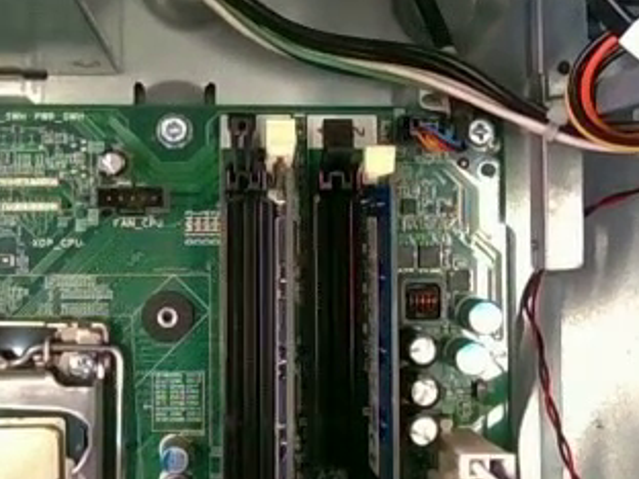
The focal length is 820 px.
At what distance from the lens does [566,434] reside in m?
0.217

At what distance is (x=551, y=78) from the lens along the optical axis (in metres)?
0.206

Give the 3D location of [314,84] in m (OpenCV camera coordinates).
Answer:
(-0.001, -0.038, 0.199)

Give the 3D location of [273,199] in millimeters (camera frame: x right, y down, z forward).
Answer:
(-10, -9, 173)

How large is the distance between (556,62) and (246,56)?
0.077 metres

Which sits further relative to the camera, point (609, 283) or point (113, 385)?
point (609, 283)

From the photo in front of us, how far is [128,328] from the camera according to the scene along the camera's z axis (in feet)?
0.611

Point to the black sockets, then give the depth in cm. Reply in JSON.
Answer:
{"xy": [246, 306], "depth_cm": 17.2}

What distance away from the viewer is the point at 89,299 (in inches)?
7.28

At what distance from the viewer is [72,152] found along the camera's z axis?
18.4 cm

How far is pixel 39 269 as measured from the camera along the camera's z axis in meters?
0.183

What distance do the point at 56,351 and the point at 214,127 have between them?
63 millimetres

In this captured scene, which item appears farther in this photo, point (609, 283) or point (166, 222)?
point (609, 283)

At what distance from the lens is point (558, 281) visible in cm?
21.5

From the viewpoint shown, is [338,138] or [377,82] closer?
[338,138]

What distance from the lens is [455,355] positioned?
190mm

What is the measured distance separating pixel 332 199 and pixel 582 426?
95mm

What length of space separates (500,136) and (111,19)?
0.096 meters
